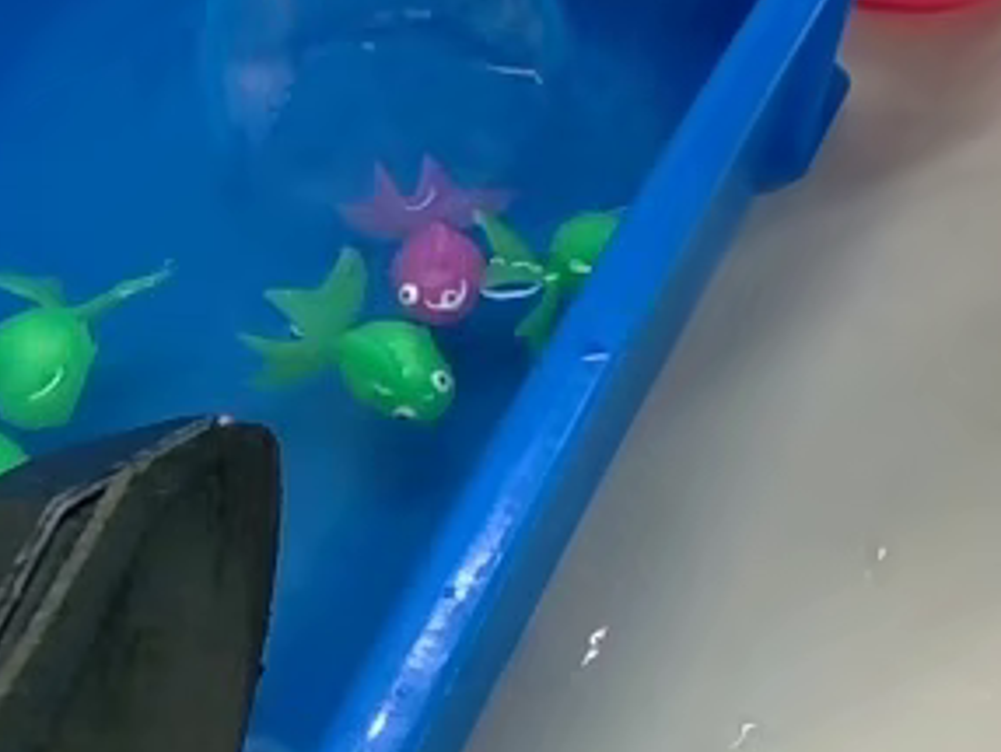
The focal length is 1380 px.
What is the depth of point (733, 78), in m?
0.231
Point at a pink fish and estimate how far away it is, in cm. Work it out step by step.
Position in the image: (439, 267)
Edges: (399, 249), (475, 299)
Apparent size = sqrt((475 - 399)^2 + (299 - 249)^2) = 91 px
Actual size ≈ 1.7 cm
Distance from the camera = focal length * actual size / apparent size = 1380 * 1.7 / 91 = 25.8 cm
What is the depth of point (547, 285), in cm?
26.1
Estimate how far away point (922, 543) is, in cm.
28.5
